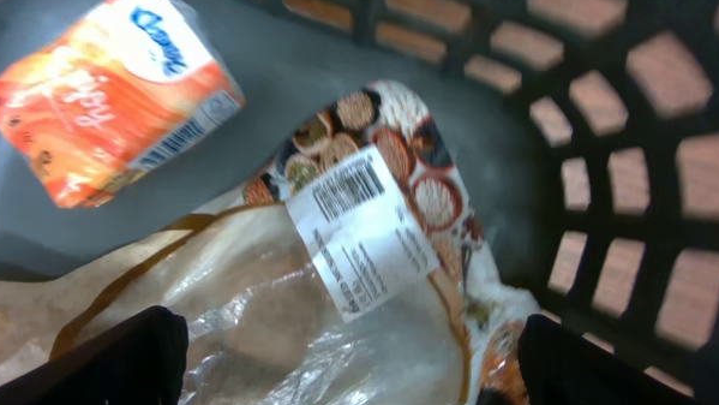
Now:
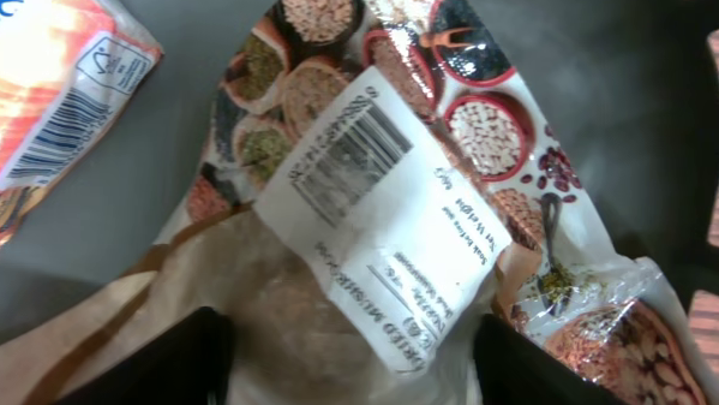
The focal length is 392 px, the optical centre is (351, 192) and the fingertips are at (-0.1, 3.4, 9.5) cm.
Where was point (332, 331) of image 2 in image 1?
[308, 281]
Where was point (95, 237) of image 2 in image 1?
[168, 210]
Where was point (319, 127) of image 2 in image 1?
[337, 168]
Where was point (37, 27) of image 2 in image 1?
[188, 81]
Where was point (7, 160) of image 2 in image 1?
[142, 152]
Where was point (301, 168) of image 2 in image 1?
[320, 187]
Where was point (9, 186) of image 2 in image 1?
[135, 167]
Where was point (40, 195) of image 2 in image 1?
[139, 176]
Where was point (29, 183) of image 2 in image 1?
[141, 167]
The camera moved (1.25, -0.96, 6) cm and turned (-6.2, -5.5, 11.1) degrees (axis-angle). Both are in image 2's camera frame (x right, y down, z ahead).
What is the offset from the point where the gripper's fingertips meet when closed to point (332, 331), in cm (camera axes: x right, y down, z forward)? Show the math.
Same point in image 1: (308, 281)
Lens distortion: small
Without the rotation = (308, 281) rotated by (6.2, 5.5, -11.1) degrees = (360, 240)
Parallax in y = 240 − 331 = -91 px
Pixels from centre = 240 − 192 = 48 px
Depth = (focal length × move down − pixels from centre × move ahead) / parallax = (392 × (-0.96) − 48 × 6) / (-91) = (-376.32 − 288) / (-91) = -664.32 / (-91) = 7.3 cm
Right of the camera = (x − centre x) × depth / focal length = (332 − 351) × 7.3 / 392 = -0.4 cm
Down from the camera = (y − centre y) × depth / focal length = (331 − 192) × 7.3 / 392 = 2.6 cm
Offset = (right, down, depth) − fingertips = (-0.4, 2.6, 7.3) − (-0.1, 3.4, 9.5) = (-0.3, -0.8, -2.2) cm
Between the fingers? maybe
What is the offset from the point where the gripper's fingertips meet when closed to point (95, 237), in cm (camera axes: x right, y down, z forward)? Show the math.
Same point in image 1: (168, 210)
Lens distortion: small
Without the rotation = (168, 210) rotated by (6.2, 5.5, -11.1) degrees = (215, 198)
Parallax in x = 215 − 95 = 120 px
Pixels from centre = 215 − 351 = -136 px
Depth = (focal length × move right − pixels from centre × move ahead) / parallax = (392 × 1.25 − (-136) × 6) / 120 = (490 − (-816)) / 120 = 1306 / 120 = 10.9 cm
Right of the camera = (x − centre x) × depth / focal length = (95 − 351) × 10.9 / 392 = -7.1 cm
Down from the camera = (y − centre y) × depth / focal length = (237 − 192) × 10.9 / 392 = 1.3 cm
Offset = (right, down, depth) − fingertips = (-7.1, 1.3, 10.9) − (-0.1, 3.4, 9.5) = (-7.0, -2.1, 1.4) cm
Between the fingers? no
